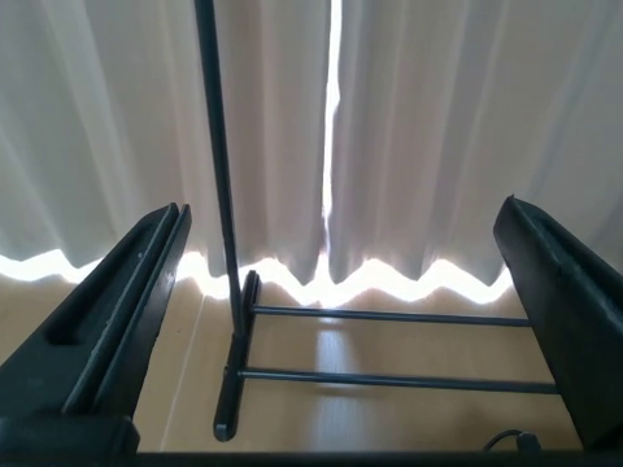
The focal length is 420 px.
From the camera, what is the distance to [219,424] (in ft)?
2.441

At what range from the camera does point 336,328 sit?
3.085 ft

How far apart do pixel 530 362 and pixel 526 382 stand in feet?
0.164

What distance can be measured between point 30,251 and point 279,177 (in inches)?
26.82

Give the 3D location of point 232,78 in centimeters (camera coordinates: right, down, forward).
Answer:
(-13.6, -26.9, 72.6)

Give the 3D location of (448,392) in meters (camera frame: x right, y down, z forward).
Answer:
(0.271, 0.316, 0.834)

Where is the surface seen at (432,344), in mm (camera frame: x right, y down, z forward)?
(263, 241, 915)

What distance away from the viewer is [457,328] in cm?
94.3

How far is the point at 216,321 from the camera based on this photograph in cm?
95.1

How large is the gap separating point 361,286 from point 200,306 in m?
0.383

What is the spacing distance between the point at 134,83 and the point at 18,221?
50.6 cm

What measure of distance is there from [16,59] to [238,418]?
75.6 cm

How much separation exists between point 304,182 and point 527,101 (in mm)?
426

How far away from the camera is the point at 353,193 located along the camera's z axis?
85.7 centimetres

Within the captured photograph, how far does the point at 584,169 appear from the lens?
814mm

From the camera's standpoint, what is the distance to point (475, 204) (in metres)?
0.882

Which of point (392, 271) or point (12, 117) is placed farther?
point (392, 271)

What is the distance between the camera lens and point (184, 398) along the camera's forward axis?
2.679 feet

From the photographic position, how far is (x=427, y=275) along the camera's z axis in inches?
40.30

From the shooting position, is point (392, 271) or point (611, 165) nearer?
point (611, 165)

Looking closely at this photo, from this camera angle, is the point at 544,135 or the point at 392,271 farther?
the point at 392,271
